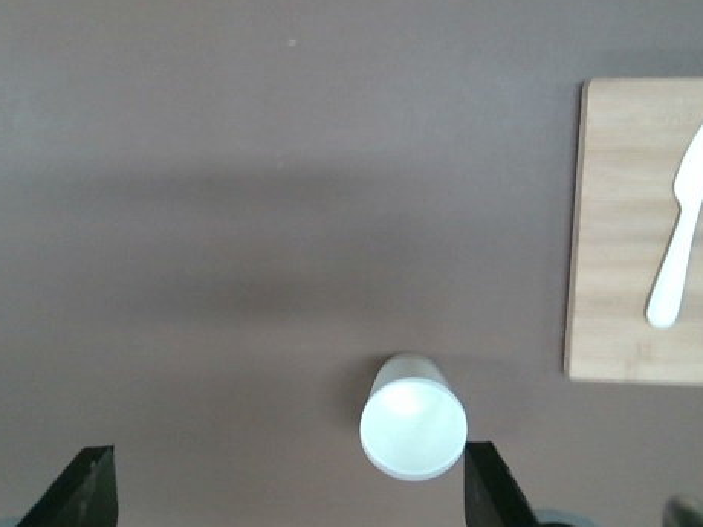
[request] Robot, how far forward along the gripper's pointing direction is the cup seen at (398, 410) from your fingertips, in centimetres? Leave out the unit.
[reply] 31
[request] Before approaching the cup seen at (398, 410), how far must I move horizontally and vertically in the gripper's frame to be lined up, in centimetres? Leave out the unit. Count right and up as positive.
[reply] 7, -12
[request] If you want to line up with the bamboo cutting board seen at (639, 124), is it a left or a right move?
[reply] right
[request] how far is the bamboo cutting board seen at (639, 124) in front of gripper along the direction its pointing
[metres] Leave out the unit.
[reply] 0.29
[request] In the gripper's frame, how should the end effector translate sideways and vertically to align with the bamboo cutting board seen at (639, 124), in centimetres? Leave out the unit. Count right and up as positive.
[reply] 25, 11
